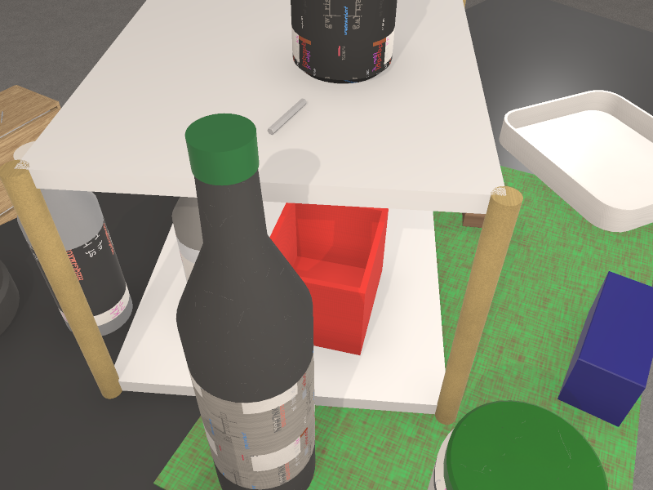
So is the bin at pixel (335, 259) further from the camera than 0.9 m, would you say? Answer: No
what's the gap in depth from the bottle at pixel (246, 322) to the tray at pixel (590, 153)
Round it. Answer: Approximately 0.47 m
Compute the norm of the vector from the block at pixel (612, 351) to the tray at pixel (590, 153). Round it. Answer: Approximately 0.38 m
